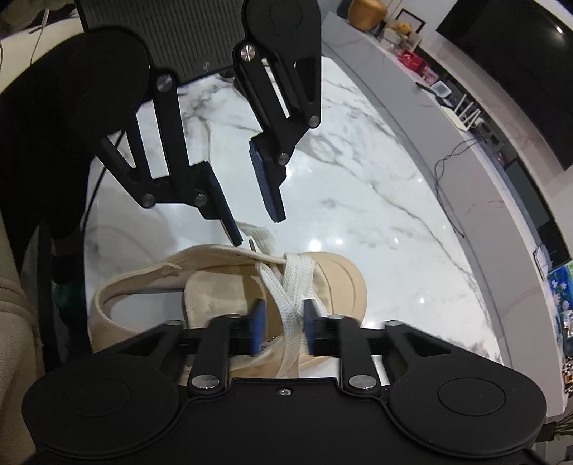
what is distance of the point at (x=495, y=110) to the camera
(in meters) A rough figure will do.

1.07 meters

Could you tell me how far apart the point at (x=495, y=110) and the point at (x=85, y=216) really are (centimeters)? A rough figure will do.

184 centimeters

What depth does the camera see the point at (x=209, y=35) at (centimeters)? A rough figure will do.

8 centimeters

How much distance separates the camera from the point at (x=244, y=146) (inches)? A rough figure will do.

14 inches

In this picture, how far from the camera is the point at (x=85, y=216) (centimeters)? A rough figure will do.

23 centimeters

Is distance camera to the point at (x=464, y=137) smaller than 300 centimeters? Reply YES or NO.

YES

